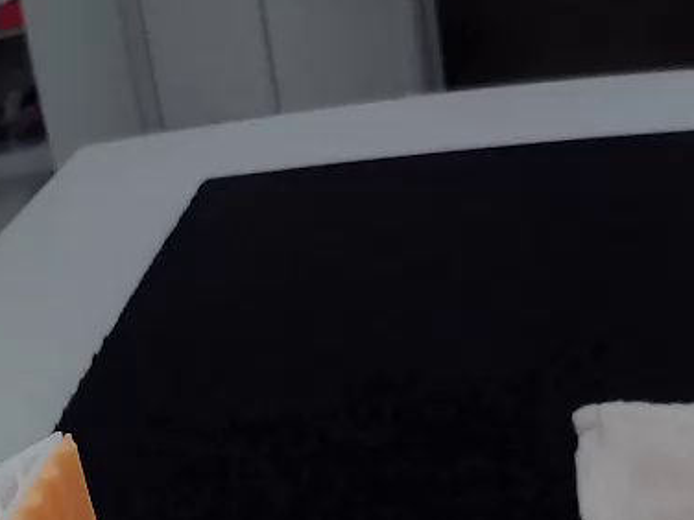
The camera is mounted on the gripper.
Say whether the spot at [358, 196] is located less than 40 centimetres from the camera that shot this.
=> Nope.
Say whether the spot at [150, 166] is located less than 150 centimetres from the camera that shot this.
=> Yep.
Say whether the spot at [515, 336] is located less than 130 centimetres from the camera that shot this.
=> Yep.
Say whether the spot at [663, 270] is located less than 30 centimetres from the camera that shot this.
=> Nope.
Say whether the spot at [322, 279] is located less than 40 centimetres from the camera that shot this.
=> Nope.
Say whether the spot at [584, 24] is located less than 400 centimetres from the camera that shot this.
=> Yep.
